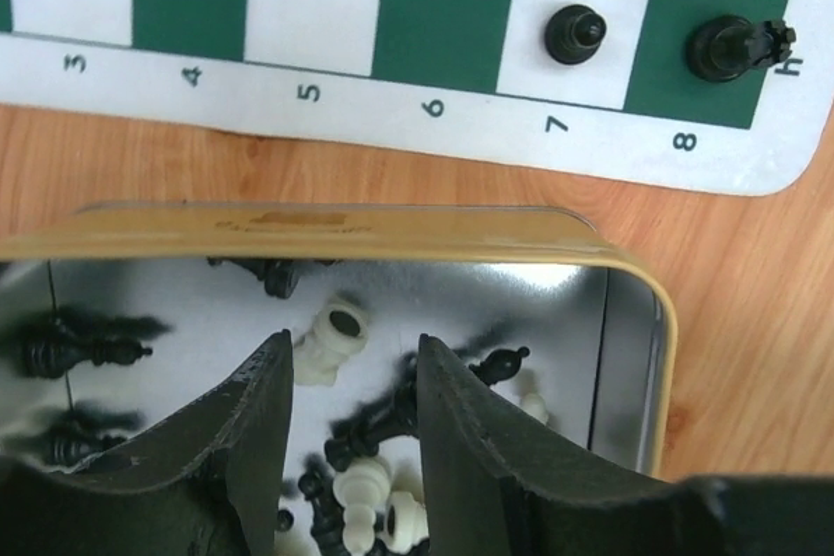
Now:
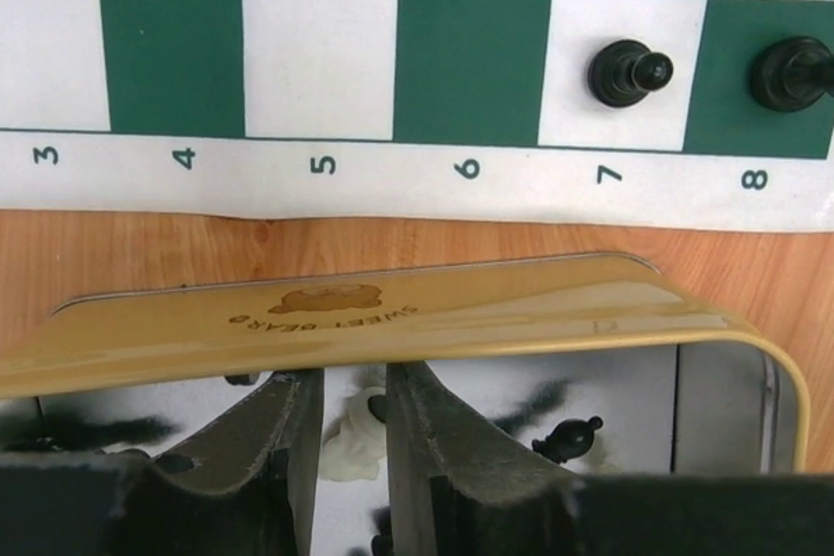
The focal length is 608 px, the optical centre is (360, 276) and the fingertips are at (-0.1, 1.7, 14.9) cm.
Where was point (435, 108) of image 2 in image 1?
[410, 51]
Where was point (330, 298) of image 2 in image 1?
[303, 217]
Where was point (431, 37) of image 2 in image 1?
out of view
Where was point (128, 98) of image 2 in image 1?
[148, 18]
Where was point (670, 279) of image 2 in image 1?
[605, 225]
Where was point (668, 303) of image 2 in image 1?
[592, 243]
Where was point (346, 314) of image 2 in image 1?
[313, 227]
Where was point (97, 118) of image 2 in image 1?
[121, 33]
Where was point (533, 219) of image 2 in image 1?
[488, 158]
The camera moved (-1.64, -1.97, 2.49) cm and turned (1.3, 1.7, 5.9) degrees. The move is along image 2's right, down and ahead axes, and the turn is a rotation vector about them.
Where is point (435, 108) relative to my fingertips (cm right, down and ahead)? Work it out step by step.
Match in image 1: (410, 51)
Lens distortion: small
With the camera's turn undone = (410, 51) rotated by (-1.3, -1.7, -5.9) degrees = (369, 64)
Parallax in x = 369 - 435 = -66 px
Pixels from centre = 369 - 360 = 9 px
Depth = (focal length * move right - pixels from centre * move ahead) / parallax = (608 * (-1.64) - 9 * 2.49) / (-66) = (-997.12 - 22.41) / (-66) = -1019.53 / (-66) = 15.4 cm
Right of the camera = (x - centre x) * depth / focal length = (435 - 360) * 15.4 / 608 = 1.9 cm
Down from the camera = (y - centre y) * depth / focal length = (108 - 276) * 15.4 / 608 = -4.3 cm
Offset = (right, down, depth) - fingertips = (1.9, -4.3, 15.4) - (-0.1, 1.7, 14.9) = (2.0, -6.0, 0.5) cm
If I closed now, would that point be between the fingertips? no
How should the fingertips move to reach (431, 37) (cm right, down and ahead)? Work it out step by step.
Match in image 1: out of view, so can't triangulate
Depth by eye: about 14.7 cm
Right of the camera = (x - centre x) * depth / focal length = (431 - 360) * 14.7 / 608 = 1.7 cm
Down from the camera = (y - centre y) * depth / focal length = (37 - 276) * 14.7 / 608 = -5.8 cm
Offset = (right, down, depth) - fingertips = (1.7, -5.8, 14.7) - (-0.1, 1.7, 14.9) = (1.8, -7.5, -0.2) cm
If I closed now, would that point be between the fingertips? no
